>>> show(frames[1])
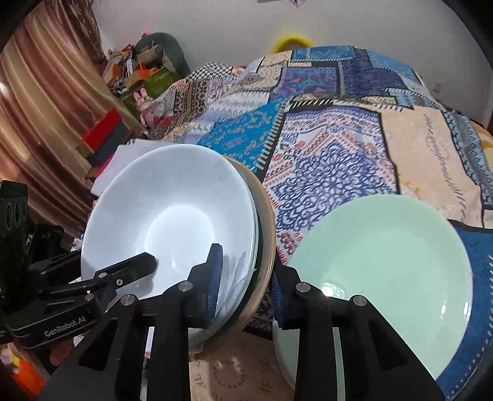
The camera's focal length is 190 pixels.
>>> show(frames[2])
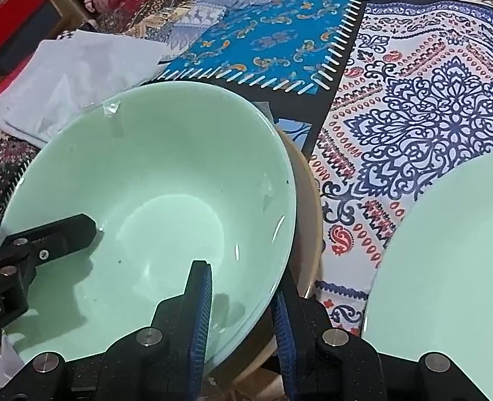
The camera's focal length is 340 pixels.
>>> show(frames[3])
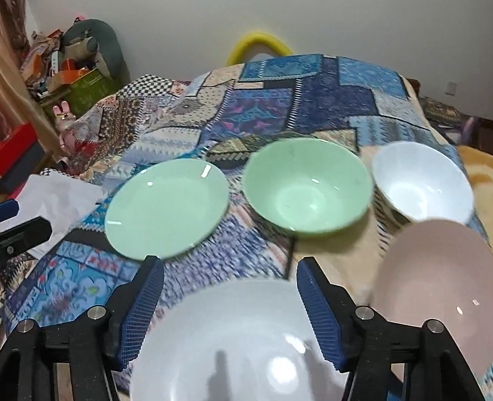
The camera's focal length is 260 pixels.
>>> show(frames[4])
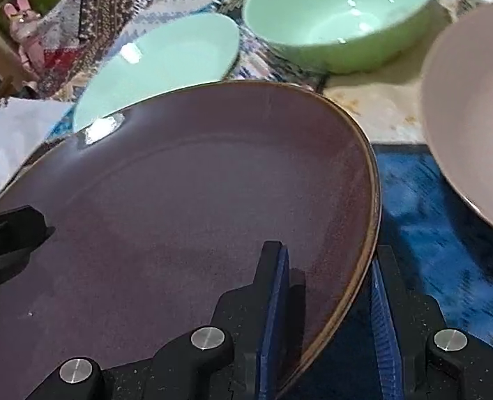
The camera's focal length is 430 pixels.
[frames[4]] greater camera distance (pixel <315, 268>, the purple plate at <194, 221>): purple plate at <194, 221>
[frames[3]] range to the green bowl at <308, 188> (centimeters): 33.0
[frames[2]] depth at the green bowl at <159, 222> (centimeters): 17.2
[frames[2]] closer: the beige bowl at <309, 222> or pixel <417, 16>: beige bowl at <309, 222>
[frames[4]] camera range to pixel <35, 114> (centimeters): 77.4
